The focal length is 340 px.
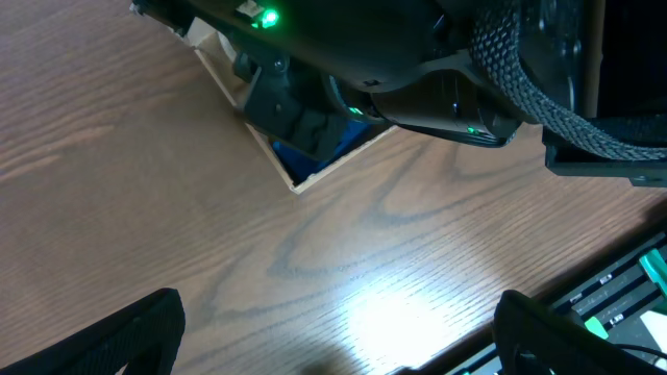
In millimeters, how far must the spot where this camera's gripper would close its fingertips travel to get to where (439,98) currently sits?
74

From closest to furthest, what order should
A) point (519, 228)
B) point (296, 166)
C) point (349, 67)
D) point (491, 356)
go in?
1. point (349, 67)
2. point (296, 166)
3. point (491, 356)
4. point (519, 228)

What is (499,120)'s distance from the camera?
11.1 cm

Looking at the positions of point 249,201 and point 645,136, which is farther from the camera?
point 249,201

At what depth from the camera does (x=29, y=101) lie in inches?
13.90

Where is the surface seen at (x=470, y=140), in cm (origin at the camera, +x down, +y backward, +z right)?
(-1.8, -12.5, 5.0)

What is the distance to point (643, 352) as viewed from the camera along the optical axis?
34.7 cm

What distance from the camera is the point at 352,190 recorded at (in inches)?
14.20

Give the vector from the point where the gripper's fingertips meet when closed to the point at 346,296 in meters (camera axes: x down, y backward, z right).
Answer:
(0.079, -0.258, 0.012)

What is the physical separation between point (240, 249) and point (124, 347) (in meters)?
0.289

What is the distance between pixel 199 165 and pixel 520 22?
340 millimetres

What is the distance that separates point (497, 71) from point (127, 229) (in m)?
0.379

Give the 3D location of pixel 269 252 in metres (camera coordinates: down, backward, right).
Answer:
(0.067, -0.353, -0.069)

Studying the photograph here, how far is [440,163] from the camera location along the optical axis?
36.6cm

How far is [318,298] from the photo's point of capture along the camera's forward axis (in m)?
0.352

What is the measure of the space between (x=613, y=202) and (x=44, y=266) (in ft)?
2.004

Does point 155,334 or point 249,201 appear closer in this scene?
point 155,334

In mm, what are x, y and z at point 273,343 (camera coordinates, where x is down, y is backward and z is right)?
(160, -348, -64)

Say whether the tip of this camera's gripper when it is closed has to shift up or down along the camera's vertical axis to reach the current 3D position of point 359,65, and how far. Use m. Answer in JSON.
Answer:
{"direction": "up", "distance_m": 0.069}

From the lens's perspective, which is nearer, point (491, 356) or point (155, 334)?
point (155, 334)

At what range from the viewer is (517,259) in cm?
36.3

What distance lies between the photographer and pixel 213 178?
1.167ft

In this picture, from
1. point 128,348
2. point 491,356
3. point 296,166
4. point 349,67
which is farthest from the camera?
point 491,356

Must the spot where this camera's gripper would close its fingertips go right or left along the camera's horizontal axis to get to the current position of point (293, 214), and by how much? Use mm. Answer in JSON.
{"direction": "left", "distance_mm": 44}

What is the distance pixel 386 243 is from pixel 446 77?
27.2cm

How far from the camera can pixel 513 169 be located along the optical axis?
369 mm

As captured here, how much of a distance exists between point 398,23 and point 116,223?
36.9cm
